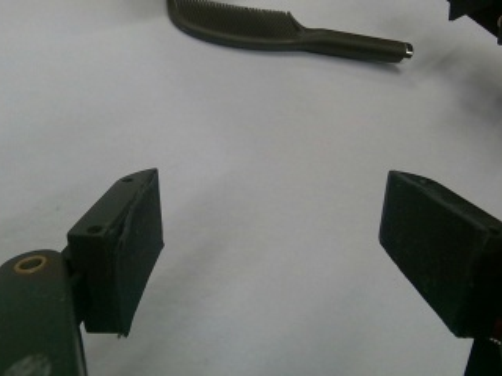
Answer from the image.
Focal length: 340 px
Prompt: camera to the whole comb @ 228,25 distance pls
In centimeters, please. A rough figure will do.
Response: ~25 centimeters.

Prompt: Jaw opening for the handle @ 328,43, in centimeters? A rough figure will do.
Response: ~2 centimeters.

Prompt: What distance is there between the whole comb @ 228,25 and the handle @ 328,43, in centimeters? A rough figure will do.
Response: ~9 centimeters.

